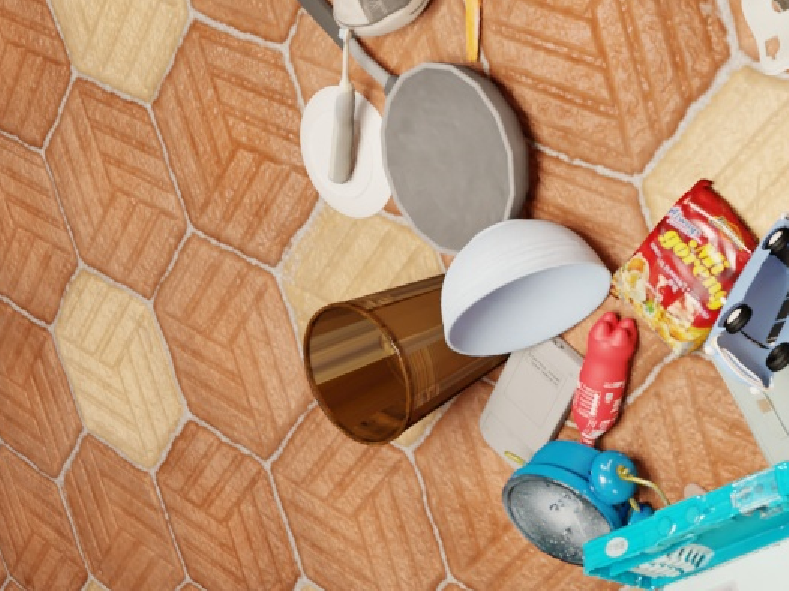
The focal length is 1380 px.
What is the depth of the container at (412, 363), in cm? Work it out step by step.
Edges: (306, 375), (444, 278)
True size ≈ 15.4 cm
Size in the image = √((444 - 306)² + (375 - 278)²) = 169 px
Distance = focal length × true size / size in the image = 1380 × 15.4 / 169 = 125.8 cm
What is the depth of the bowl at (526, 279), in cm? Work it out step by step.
Edges: (441, 285), (611, 285)
True size ≈ 14.6 cm
Size in the image = 611 - 441 = 170 px
Distance = focal length × true size / size in the image = 1380 × 14.6 / 170 = 118.5 cm
